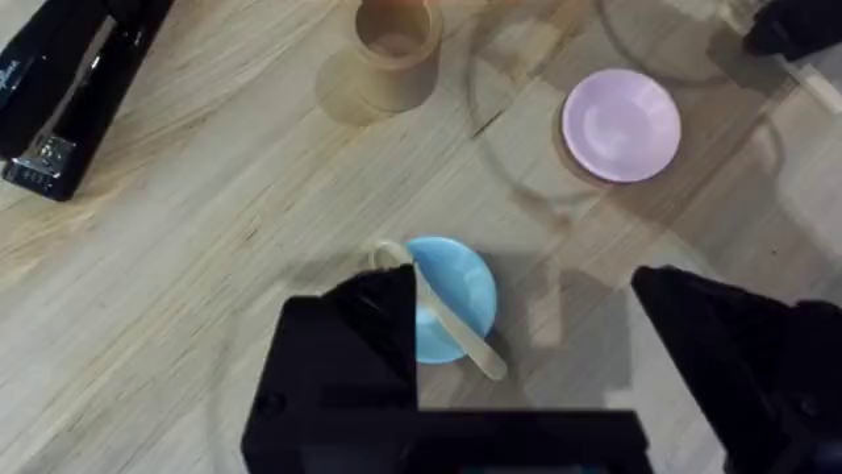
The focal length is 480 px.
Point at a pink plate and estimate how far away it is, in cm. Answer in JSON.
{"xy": [621, 120], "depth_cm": 32.8}
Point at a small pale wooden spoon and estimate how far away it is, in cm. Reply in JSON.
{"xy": [390, 254], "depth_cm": 29.6}
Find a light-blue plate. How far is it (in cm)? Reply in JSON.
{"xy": [454, 269], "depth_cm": 30.6}
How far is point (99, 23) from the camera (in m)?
0.300
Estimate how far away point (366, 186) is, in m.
0.321
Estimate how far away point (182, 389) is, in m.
0.296
